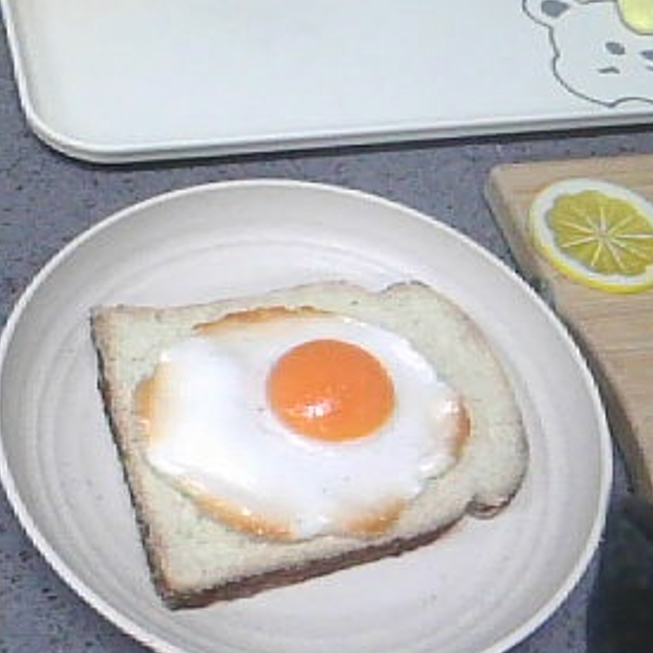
**Question:** Let's figure out how wide the bread is.
**Answer:** 13.4 cm.

**Question:** please estimate depth for the lemon at pixel (604, 236)
**Answer:** 46.3 cm.

